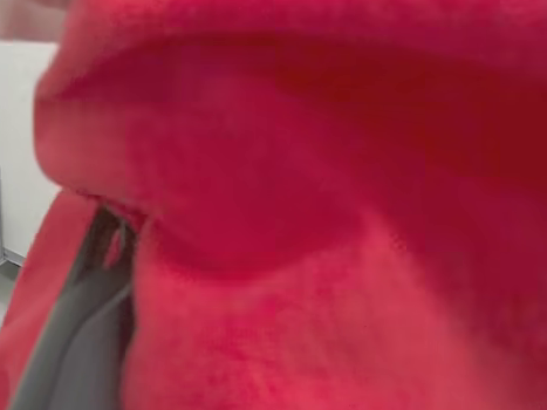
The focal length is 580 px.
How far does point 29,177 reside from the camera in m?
0.760

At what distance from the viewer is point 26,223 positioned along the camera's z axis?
0.801 metres

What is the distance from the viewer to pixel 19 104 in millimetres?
711

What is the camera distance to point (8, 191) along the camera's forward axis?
788mm
